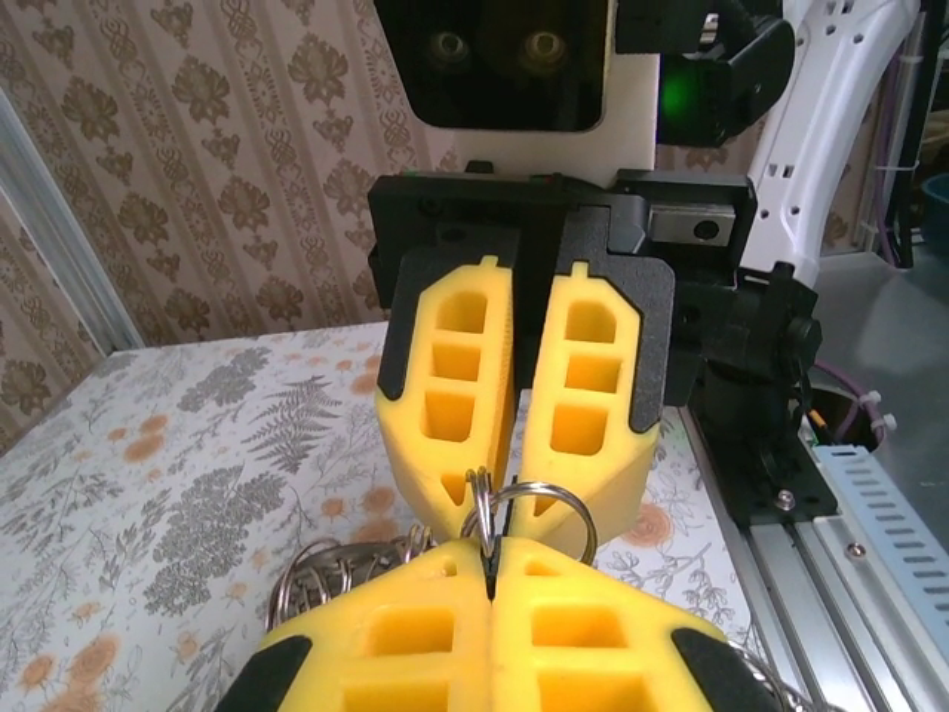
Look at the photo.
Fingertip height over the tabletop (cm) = 27
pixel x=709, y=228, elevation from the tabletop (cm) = 28
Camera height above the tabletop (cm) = 35
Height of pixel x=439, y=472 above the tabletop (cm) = 27
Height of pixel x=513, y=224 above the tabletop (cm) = 29
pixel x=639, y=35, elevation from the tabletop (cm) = 33
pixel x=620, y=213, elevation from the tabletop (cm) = 29
